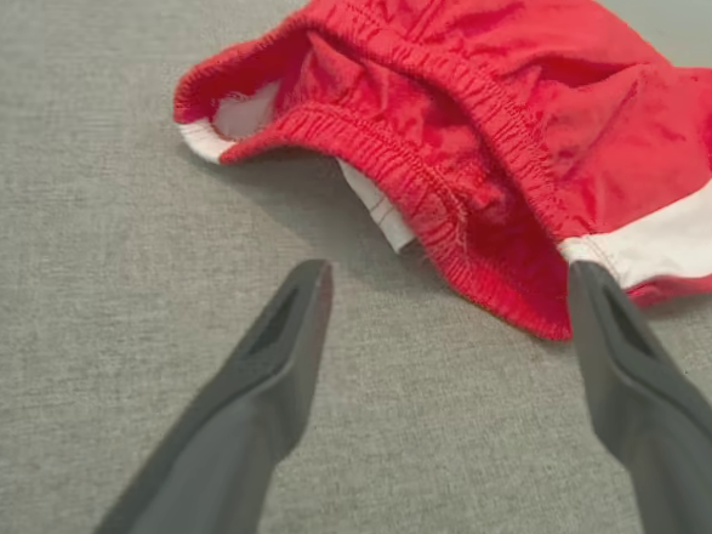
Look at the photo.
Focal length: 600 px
The scene depth at the spot at pixel [376, 382] is 7.2 in.
The scene depth at the spot at pixel [523, 81] is 7.8 in.
Between the spot at pixel [536, 16] and the spot at pixel [61, 30], the one that lies farther from the camera is the spot at pixel [61, 30].
Measured from the camera, the spot at pixel [35, 317] is 7.2 in away.
Straight-line distance, the spot at pixel [523, 81] to the spot at pixel [35, 317]: 6.7 in.
Along the camera's viewing axis, the spot at pixel [273, 0] is 13.3 in out.
The spot at pixel [1, 192] sits 8.2 in from the camera.
